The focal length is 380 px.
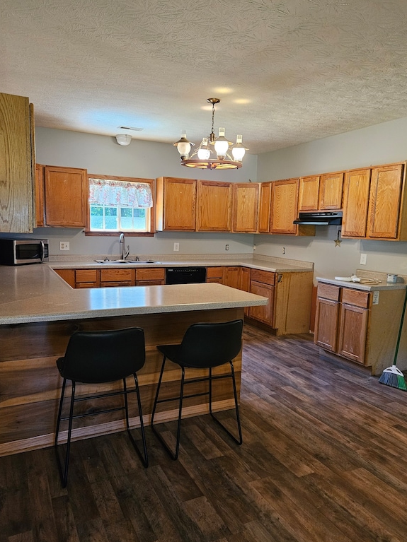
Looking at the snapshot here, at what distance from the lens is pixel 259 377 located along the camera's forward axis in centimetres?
363

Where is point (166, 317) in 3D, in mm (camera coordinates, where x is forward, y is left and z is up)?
(2701, 263, -335)

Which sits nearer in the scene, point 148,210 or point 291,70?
point 291,70

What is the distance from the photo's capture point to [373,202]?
3.87 metres

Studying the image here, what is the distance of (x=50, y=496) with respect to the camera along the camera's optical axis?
1979 millimetres

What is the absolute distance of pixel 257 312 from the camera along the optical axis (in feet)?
17.7

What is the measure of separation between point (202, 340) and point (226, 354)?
0.21 m

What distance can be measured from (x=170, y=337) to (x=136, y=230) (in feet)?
10.6

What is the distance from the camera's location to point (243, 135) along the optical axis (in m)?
4.85

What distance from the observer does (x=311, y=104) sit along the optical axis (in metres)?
3.50

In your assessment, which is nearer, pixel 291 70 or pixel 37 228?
pixel 291 70

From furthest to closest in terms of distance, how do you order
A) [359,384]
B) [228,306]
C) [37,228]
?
[37,228] > [359,384] > [228,306]

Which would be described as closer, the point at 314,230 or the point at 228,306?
the point at 228,306

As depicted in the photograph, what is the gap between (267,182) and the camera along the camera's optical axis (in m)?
5.56

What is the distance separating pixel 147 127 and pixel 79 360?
137 inches

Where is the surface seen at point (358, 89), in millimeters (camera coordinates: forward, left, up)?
(3087, -1274, 1493)

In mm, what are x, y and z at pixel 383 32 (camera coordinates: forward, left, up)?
(2178, -1046, 1385)

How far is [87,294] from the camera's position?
104 inches

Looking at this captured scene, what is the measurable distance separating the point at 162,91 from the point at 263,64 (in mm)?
1024

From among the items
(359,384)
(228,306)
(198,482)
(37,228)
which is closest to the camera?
(198,482)

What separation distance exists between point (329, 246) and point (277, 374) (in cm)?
198

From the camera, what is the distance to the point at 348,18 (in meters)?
2.06

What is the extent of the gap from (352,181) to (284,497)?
3.27 metres
